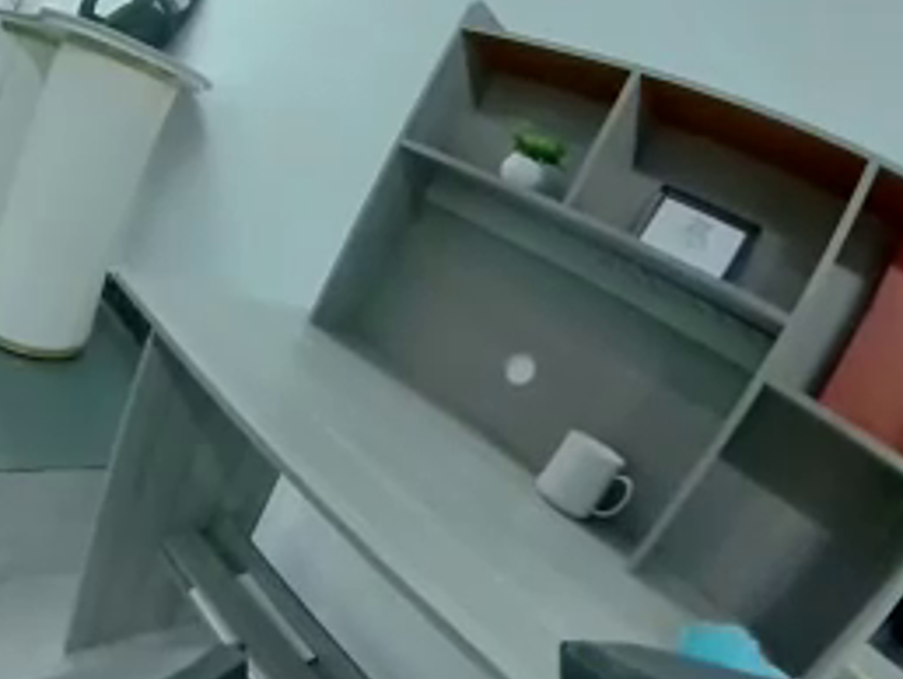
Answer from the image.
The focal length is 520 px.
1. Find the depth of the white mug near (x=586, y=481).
65.6 cm
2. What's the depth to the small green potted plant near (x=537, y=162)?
71.2 cm
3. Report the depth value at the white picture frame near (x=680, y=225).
67.4 cm
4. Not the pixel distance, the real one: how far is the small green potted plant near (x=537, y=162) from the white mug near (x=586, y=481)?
45.0 cm
